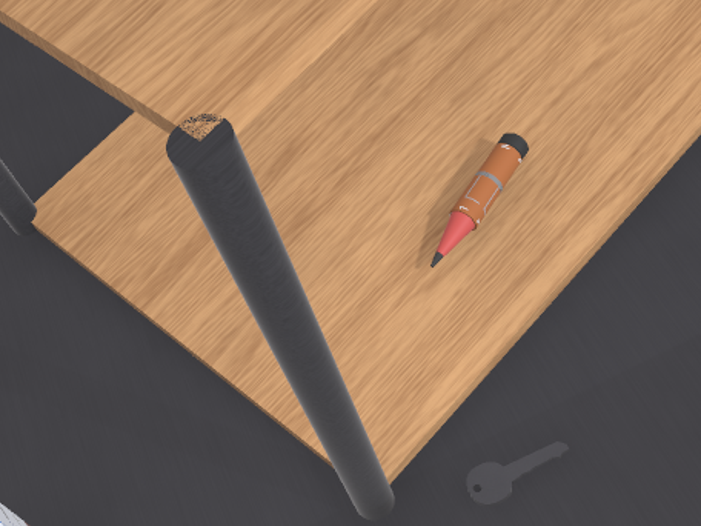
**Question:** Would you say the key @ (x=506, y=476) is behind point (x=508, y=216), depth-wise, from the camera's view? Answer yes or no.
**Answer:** No

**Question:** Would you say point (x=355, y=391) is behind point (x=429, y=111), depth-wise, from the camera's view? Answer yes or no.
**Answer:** No

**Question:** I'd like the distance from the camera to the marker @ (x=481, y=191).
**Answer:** 555mm

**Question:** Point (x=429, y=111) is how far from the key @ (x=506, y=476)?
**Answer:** 221mm

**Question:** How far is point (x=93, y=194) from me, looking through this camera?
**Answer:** 628mm

